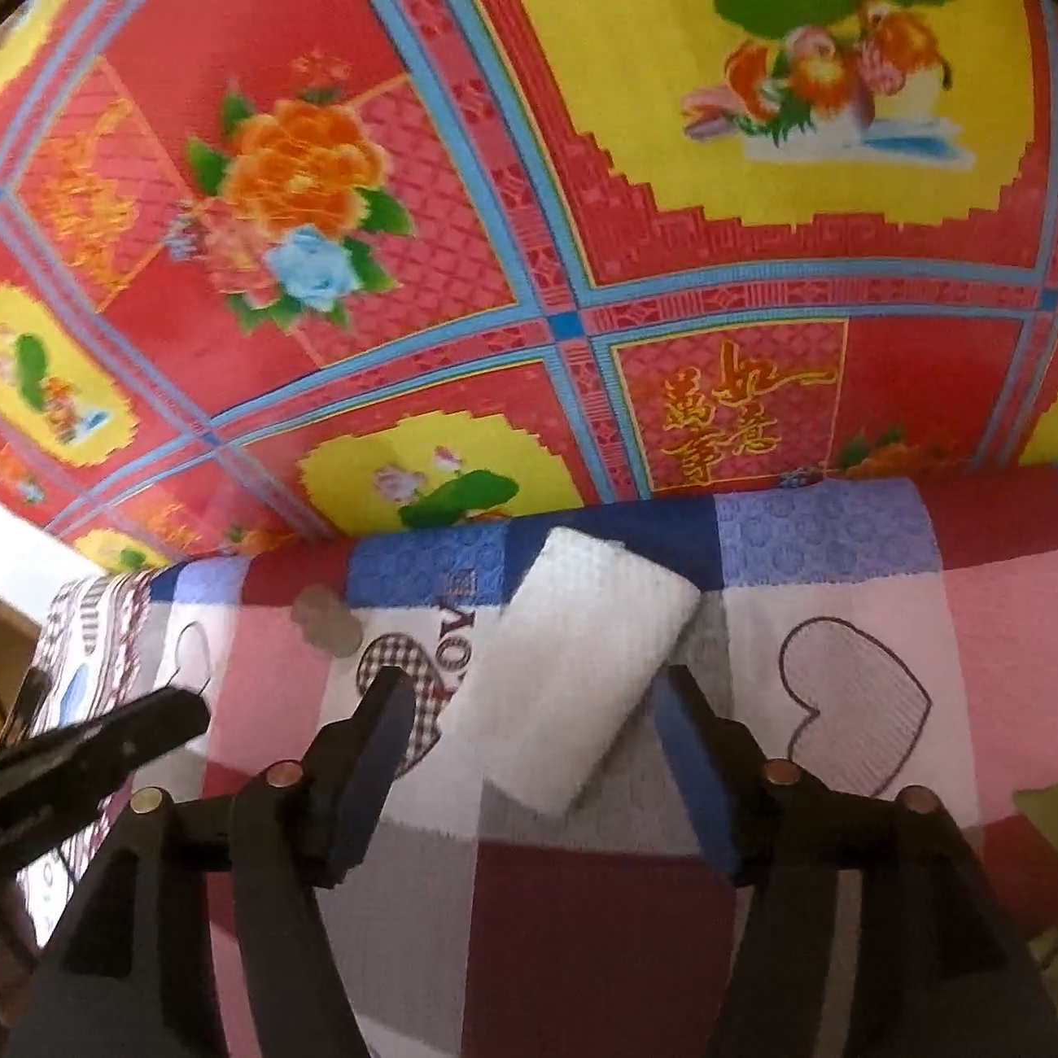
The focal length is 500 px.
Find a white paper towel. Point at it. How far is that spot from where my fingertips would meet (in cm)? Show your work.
Where the fingertips would meet: at (541, 684), depth: about 12.9 cm
White paper towel: at (592, 622), depth: about 14.1 cm
Forward = object depth - fingertip depth = 14.1 - 12.9 = 1.2 cm
Right of the fingertips: about 1.5 cm
Down from the fingertips: about -1.5 cm
Distance = sqrt(forward^2 + right^2 + down^2) = sqrt(1.2^2 + 1.5^2 + (-1.5)^2) = 2.4 cm
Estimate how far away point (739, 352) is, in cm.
11.9
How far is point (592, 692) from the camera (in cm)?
13.4
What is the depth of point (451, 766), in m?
0.146
